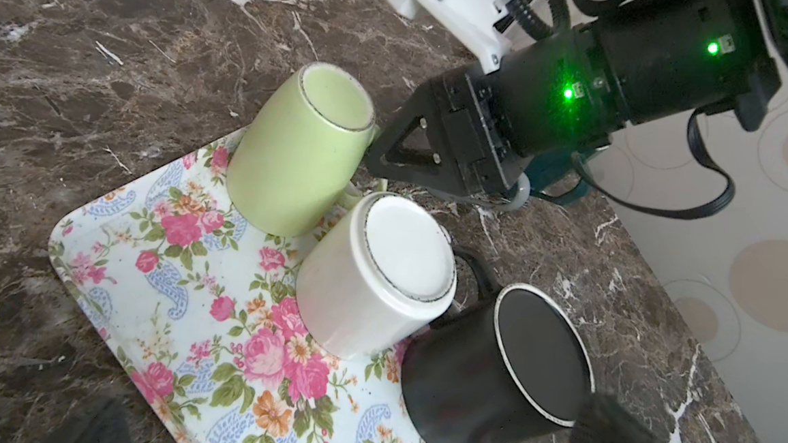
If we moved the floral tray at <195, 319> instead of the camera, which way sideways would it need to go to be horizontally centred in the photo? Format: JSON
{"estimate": "right"}
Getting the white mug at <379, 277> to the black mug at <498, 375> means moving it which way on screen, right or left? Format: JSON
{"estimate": "right"}
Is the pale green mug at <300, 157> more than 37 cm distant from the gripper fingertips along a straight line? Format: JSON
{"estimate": false}
